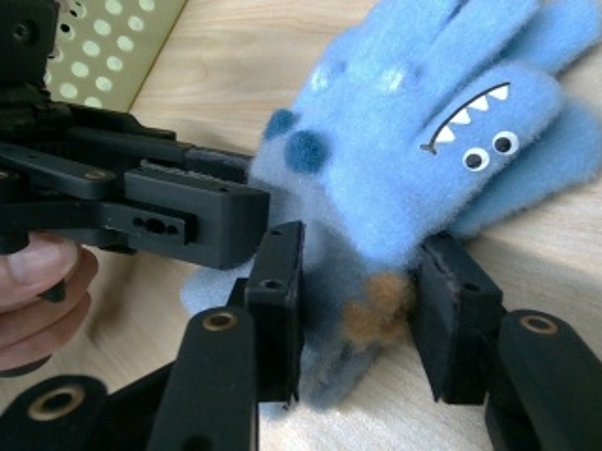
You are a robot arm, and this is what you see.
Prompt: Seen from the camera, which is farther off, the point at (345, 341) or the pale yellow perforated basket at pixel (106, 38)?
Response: The more distant is the pale yellow perforated basket at pixel (106, 38).

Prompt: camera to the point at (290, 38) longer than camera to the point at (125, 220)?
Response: yes

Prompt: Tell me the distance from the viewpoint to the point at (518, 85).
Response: 7.9 centimetres or so.

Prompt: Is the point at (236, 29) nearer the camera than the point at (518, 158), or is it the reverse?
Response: Closer: the point at (518, 158)

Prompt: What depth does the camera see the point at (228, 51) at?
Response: 22.4 centimetres from the camera.

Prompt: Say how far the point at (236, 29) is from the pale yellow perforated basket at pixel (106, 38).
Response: Close to 9.3 centimetres.

